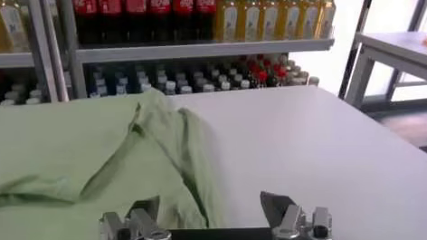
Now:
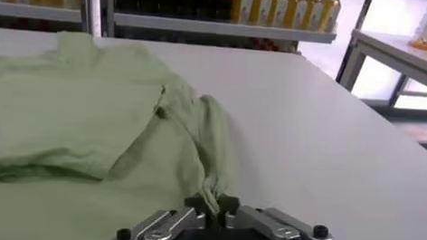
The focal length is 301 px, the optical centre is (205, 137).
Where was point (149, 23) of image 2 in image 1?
[120, 55]
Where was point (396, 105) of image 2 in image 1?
[393, 98]
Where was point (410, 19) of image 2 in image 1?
[398, 9]
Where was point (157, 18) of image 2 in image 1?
[129, 49]
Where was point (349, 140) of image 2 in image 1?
out of view
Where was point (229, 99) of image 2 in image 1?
[252, 200]
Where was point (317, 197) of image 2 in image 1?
out of view
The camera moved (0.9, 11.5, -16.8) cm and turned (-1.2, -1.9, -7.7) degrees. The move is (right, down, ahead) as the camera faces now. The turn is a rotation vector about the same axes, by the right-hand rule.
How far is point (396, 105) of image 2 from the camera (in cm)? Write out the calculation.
In image 1: (393, 98)
Lens distortion: small
Without the rotation = (393, 98) rotated by (1.2, 1.9, 7.7) degrees = (412, 118)
Parallax in x = 412 - 396 = 16 px
Pixels from centre = 412 - 205 = 207 px
Depth = (focal length * move right - pixels from centre * move ahead) / parallax = (301 * 0.9 - 207 * (-16.8)) / 16 = (270.9 - (-3477.6)) / 16 = 3748.5 / 16 = 234.3 cm
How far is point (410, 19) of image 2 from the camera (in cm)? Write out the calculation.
In image 1: (398, 9)
Lens distortion: small
Without the rotation = (398, 9) rotated by (1.2, 1.9, 7.7) degrees = (431, 27)
Parallax in x = 431 - 410 = 21 px
Pixels from centre = 431 - 205 = 226 px
Depth = (focal length * move right - pixels from centre * move ahead) / parallax = (301 * 0.9 - 226 * (-16.8)) / 21 = (270.9 - (-3796.8)) / 21 = 4067.7 / 21 = 193.7 cm
